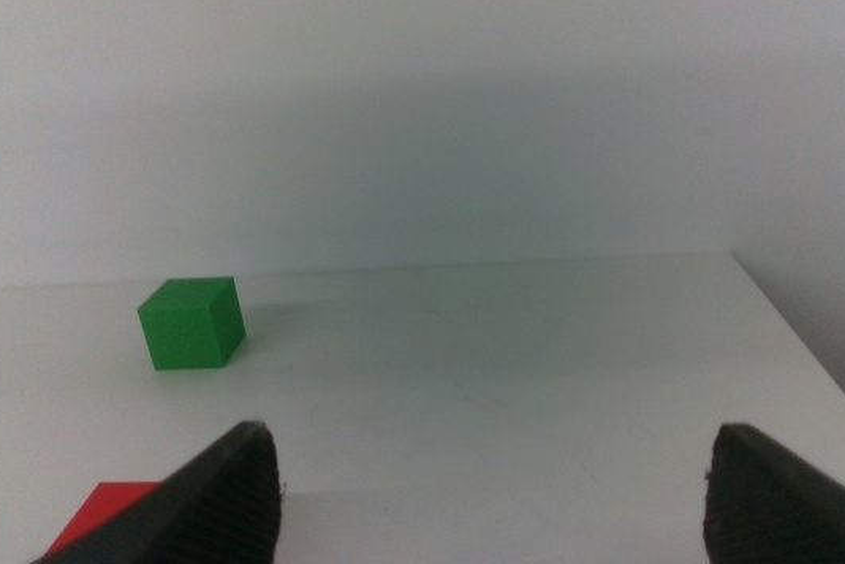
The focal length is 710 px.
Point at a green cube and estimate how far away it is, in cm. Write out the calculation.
Location: (190, 323)
Endpoints: (141, 325), (243, 321)
Span in the image = sqrt((243 - 141)^2 + (325 - 321)^2) = 102 px
Actual span: about 7.3 cm
Distance = focal length * actual span / span in the image = 710 * 7.3 / 102 = 50.8 cm
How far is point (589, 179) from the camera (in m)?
0.633
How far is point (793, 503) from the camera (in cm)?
9.3
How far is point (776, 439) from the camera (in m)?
0.404
